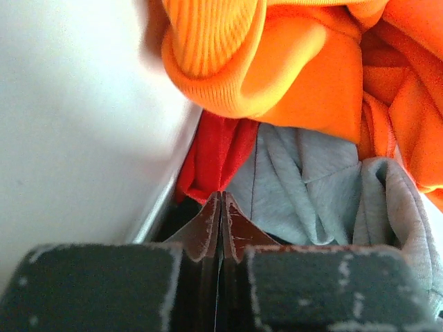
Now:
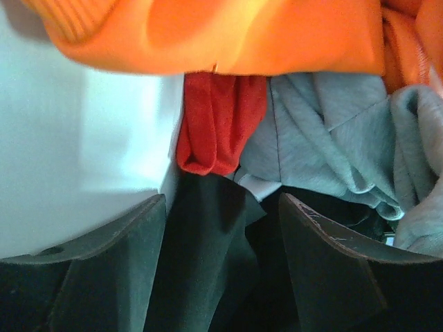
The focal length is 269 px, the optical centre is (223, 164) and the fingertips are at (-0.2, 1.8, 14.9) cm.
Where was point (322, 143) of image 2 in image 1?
[296, 193]
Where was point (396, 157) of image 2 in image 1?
[358, 216]
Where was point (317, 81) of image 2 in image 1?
[301, 137]
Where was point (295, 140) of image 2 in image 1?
[271, 185]
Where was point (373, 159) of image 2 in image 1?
[338, 215]
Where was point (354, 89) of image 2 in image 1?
[332, 151]
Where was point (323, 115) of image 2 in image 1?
[302, 167]
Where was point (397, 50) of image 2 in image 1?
[373, 127]
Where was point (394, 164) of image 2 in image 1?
[356, 222]
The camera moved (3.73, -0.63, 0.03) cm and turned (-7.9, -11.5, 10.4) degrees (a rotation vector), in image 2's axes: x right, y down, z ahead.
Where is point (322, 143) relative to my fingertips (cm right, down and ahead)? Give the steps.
Same point in image 1: (296, 193)
Lens distortion: small
Without the rotation = (296, 193) rotated by (7.9, 11.5, -10.4) degrees = (359, 137)
Parallax in x = 359 - 322 = 37 px
Pixels from centre = 359 - 223 = 136 px
Depth = (focal length * move right - pixels from centre * move ahead) / parallax = (269 * 3.73 - 136 * 0.03) / 37 = (1003.37 - 4.08) / 37 = 999.29 / 37 = 27.0 cm
Right of the camera = (x - centre x) * depth / focal length = (322 - 223) * 27.0 / 269 = 9.9 cm
Down from the camera = (y - centre y) * depth / focal length = (143 - 164) * 27.0 / 269 = -2.1 cm
Offset = (right, down, depth) - fingertips = (9.9, -2.1, 27.0) - (-0.2, 1.8, 14.9) = (10.1, -3.9, 12.1) cm
Between the fingers? no
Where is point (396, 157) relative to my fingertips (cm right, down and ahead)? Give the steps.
Same point in image 1: (358, 216)
Lens distortion: small
Without the rotation = (358, 216) rotated by (7.9, 11.5, -10.4) degrees = (437, 149)
Parallax in x = 437 - 396 = 41 px
Pixels from centre = 437 - 223 = 214 px
Depth = (focal length * move right - pixels from centre * move ahead) / parallax = (269 * 3.73 - 214 * 0.03) / 41 = (1003.37 - 6.42) / 41 = 996.95 / 41 = 24.3 cm
Right of the camera = (x - centre x) * depth / focal length = (396 - 223) * 24.3 / 269 = 15.6 cm
Down from the camera = (y - centre y) * depth / focal length = (157 - 164) * 24.3 / 269 = -0.6 cm
Offset = (right, down, depth) - fingertips = (15.6, -0.6, 24.3) - (-0.2, 1.8, 14.9) = (15.8, -2.4, 9.4) cm
Between the fingers? no
